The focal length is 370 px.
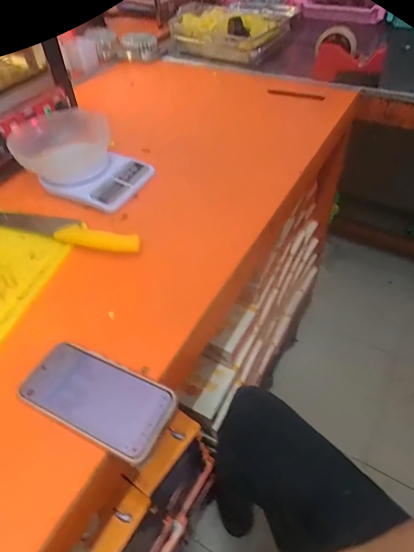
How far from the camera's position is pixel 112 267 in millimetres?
549

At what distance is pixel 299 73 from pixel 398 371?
1094mm

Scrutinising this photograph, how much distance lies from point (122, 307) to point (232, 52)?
0.799 m

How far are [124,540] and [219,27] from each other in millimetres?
1150

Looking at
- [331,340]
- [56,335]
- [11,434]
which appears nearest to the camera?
[11,434]

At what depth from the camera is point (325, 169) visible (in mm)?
1032

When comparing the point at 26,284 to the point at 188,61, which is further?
the point at 188,61

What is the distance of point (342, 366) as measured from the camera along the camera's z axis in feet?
4.885

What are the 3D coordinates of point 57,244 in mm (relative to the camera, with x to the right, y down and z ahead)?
(-227, -48, 569)

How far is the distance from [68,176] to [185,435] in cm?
47.6

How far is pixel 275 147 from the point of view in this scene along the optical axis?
2.107 feet

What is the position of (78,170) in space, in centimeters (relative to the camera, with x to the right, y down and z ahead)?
(-22.8, -18.8, 66.6)

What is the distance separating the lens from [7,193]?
0.677m

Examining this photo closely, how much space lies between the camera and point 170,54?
1123mm

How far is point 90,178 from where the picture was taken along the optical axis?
66.0 centimetres

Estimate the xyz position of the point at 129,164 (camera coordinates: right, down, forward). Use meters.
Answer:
(-0.142, -0.205, 0.690)

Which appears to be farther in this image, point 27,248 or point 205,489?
point 205,489

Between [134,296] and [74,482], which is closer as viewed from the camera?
[74,482]

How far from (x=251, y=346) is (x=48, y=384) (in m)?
0.511

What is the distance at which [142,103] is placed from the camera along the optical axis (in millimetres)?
863

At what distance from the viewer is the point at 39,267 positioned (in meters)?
0.537

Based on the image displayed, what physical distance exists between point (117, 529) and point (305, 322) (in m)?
1.113

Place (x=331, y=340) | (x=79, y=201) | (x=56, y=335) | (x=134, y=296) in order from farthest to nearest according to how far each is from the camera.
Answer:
(x=331, y=340) → (x=79, y=201) → (x=134, y=296) → (x=56, y=335)
